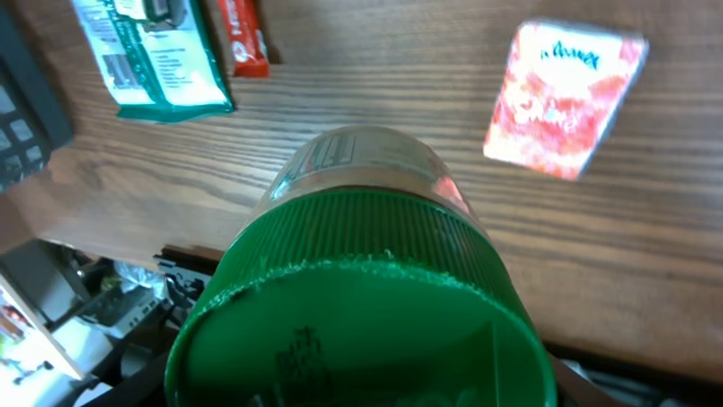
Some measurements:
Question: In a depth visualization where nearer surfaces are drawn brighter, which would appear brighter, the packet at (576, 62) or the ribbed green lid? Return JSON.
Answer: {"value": "the ribbed green lid"}

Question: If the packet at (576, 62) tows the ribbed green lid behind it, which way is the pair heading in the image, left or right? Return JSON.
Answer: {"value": "right"}

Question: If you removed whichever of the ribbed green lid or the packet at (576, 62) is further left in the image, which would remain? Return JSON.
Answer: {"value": "the packet"}

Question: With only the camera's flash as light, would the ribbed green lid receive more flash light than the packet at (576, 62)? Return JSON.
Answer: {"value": "yes"}

